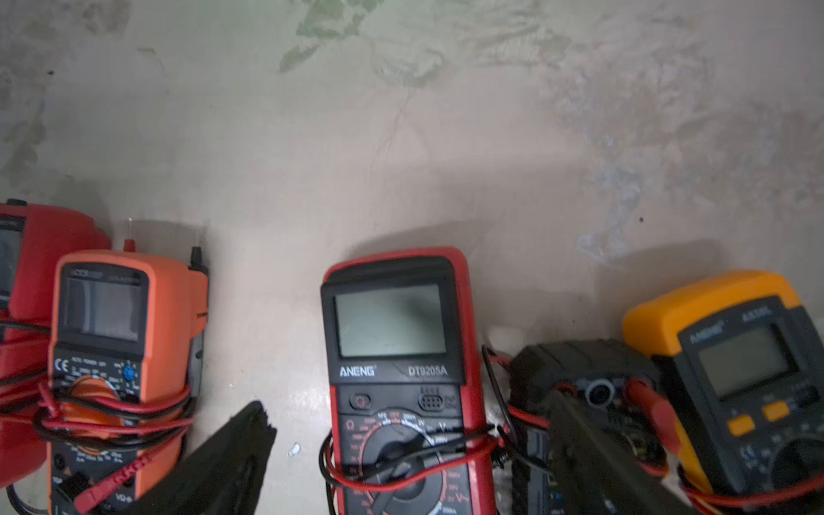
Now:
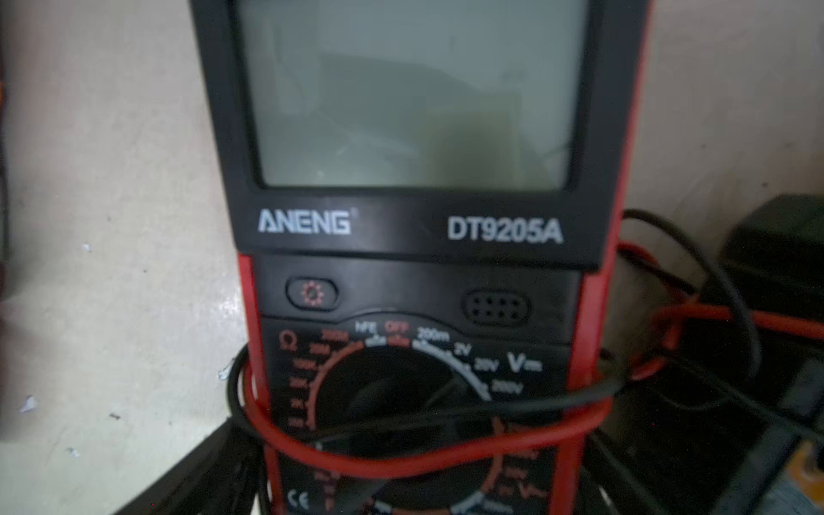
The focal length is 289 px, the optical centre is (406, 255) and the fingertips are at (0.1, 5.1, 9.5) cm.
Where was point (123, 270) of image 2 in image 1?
[246, 396]
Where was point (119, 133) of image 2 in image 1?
[248, 331]
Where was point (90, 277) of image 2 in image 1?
[231, 401]
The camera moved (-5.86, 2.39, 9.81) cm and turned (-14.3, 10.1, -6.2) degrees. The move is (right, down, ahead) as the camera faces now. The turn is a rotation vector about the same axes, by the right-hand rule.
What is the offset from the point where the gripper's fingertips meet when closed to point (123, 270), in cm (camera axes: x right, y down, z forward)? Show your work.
Match in image 1: (246, 396)
Lens distortion: small
Without the rotation = (246, 396) rotated by (14.3, -10.1, 6.2) degrees = (177, 305)
Parallax in x = 177 - 123 = 54 px
Pixels from centre = 177 - 406 = -229 px
Depth = (focal length * move right - pixels from centre * move ahead) / parallax = (289 * (-5.86) - (-229) * 9.81) / 54 = (-1693.54 - (-2246.49)) / 54 = 552.95 / 54 = 10.2 cm
Right of the camera = (x - centre x) * depth / focal length = (123 - 406) * 10.2 / 289 = -10.0 cm
Down from the camera = (y - centre y) * depth / focal length = (270 - 255) * 10.2 / 289 = 0.5 cm
From the fingertips = (right, down, depth) - fingertips = (-10.0, 0.5, 10.2) - (0.1, 5.1, 9.5) = (-10.1, -4.6, 0.7) cm
Is that point where the fingertips would close? no
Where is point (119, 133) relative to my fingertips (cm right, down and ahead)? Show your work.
Match in image 1: (248, 331)
Lens distortion: small, but non-square pixels can throw off triangulation
Estimated depth ~ 9.5 cm
Right of the camera ~ -9.5 cm
Down from the camera ~ -3.8 cm
From the fingertips = (right, down, depth) - fingertips = (-9.5, -3.8, 9.5) - (0.1, 5.1, 9.5) = (-9.6, -8.9, 0.0) cm
Is that point where the fingertips would close? no
